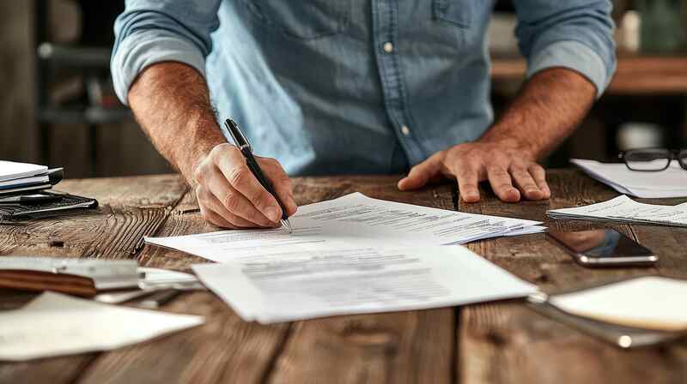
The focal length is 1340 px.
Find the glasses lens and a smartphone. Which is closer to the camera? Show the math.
Glasses lens: at (647, 159), depth ≈ 169.0 cm
Smartphone: at (604, 249), depth ≈ 121.9 cm
Comparison: 121.9 < 169.0
Closer to the camera: smartphone
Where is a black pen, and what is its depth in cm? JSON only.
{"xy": [255, 166], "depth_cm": 137.1}
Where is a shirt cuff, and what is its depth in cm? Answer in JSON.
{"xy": [149, 56], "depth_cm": 173.0}
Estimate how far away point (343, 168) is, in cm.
195.8
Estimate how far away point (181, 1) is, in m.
1.78
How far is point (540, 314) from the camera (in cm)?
107.7
